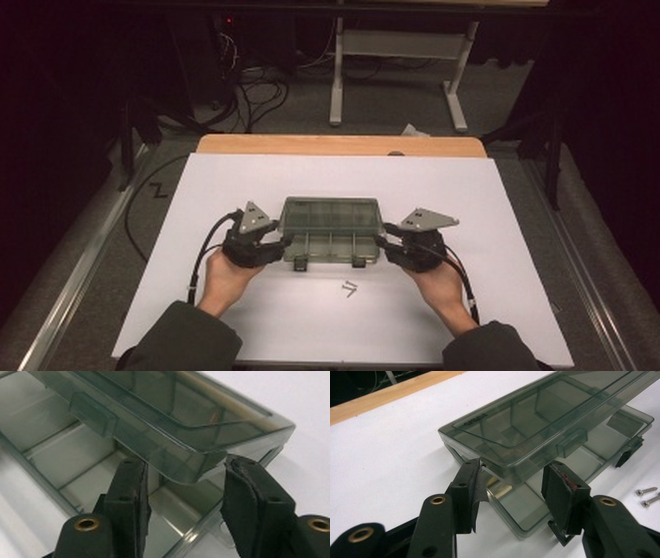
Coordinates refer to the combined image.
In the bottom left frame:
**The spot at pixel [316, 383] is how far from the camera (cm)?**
I'd say 30.2 cm.

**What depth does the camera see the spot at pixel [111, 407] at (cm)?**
10.6 cm.

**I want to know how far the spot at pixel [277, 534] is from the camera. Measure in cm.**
7.5 cm.

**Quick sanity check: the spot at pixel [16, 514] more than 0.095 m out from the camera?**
Yes.

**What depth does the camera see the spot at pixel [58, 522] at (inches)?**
It's roughly 7.4 in from the lens.

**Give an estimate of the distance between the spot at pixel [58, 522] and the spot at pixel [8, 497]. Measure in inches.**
My estimate is 1.7 in.

